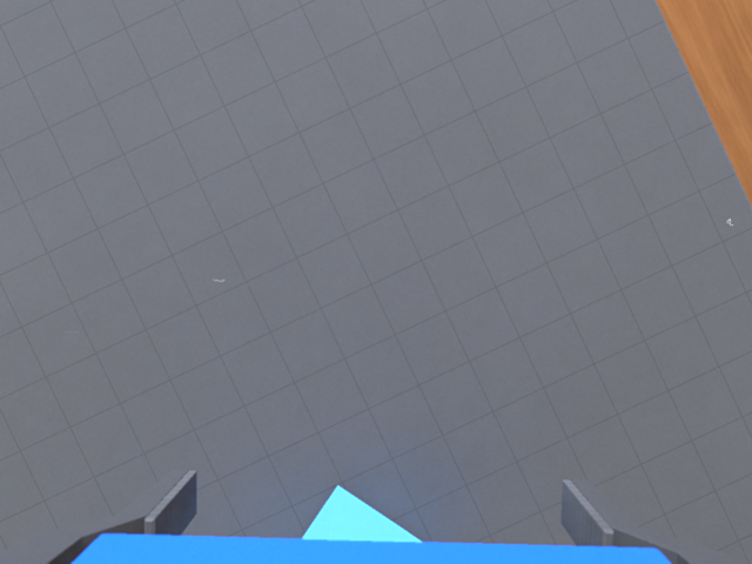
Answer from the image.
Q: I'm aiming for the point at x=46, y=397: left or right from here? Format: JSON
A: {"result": "left"}
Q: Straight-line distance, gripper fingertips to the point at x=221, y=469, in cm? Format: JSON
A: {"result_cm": 5.9}
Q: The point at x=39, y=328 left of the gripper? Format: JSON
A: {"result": true}
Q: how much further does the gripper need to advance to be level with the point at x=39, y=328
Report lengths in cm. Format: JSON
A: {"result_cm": 2.9}
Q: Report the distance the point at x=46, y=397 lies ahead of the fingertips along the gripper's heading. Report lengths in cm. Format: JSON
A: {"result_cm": 2.9}
